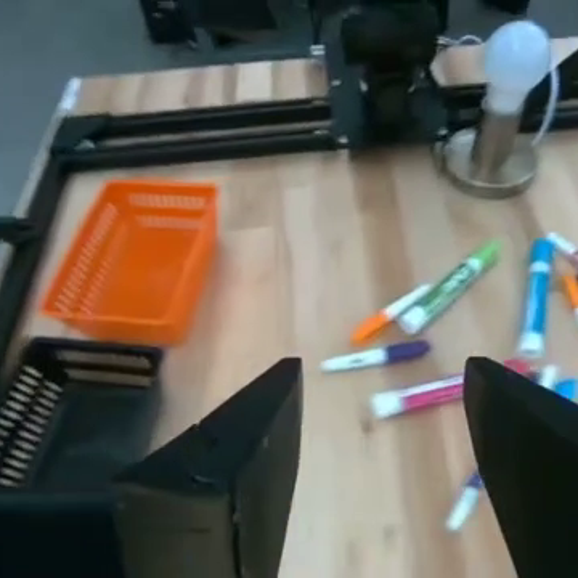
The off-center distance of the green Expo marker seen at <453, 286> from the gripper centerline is three inches to the right.
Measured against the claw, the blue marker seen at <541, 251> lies right.
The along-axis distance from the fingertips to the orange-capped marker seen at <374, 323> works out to twelve inches.
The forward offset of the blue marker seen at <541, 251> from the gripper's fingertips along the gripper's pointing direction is fourteen inches.
